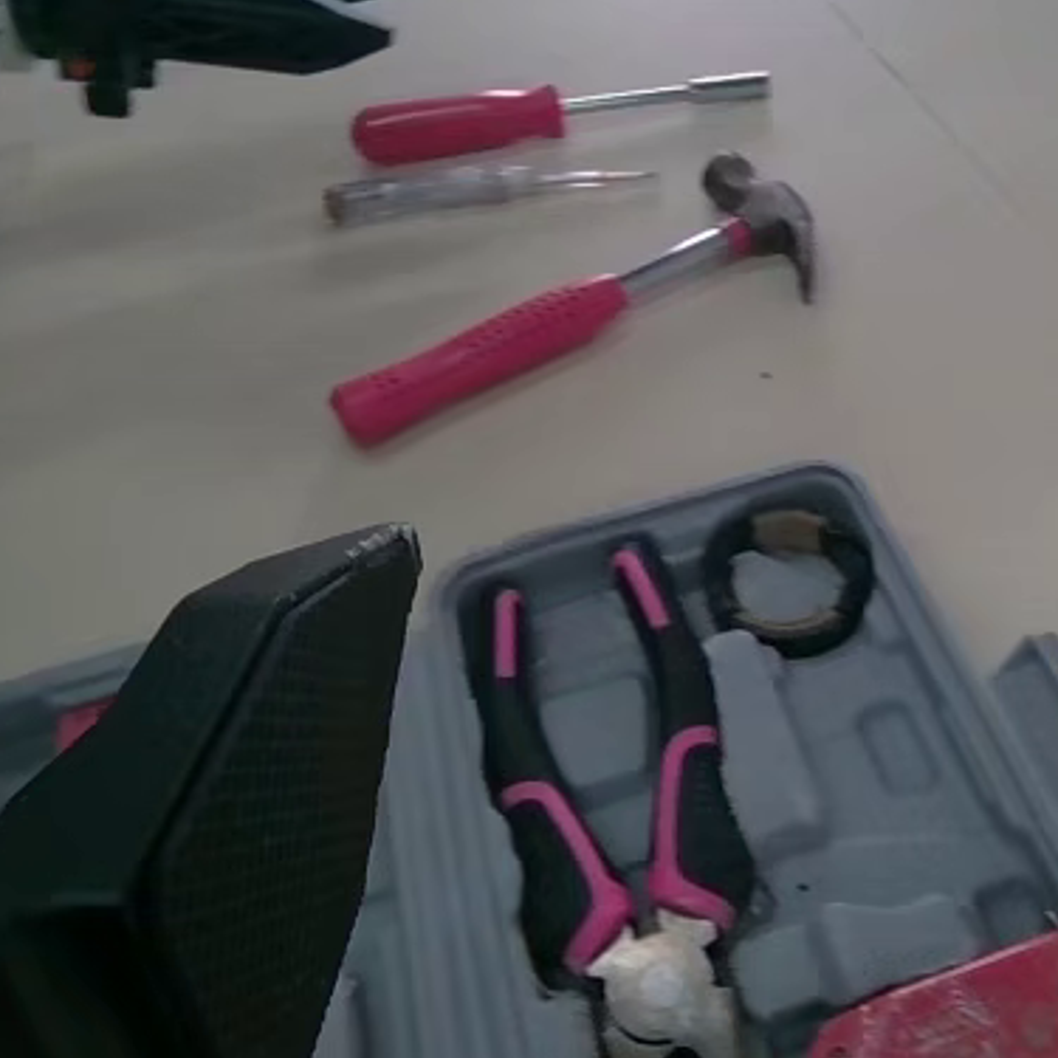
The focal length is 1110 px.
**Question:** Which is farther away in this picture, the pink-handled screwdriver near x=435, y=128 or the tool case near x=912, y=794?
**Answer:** the pink-handled screwdriver

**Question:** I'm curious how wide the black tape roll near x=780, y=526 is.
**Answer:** 0.044 meters

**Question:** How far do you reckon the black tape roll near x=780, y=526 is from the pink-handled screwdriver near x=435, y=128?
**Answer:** 0.254 meters

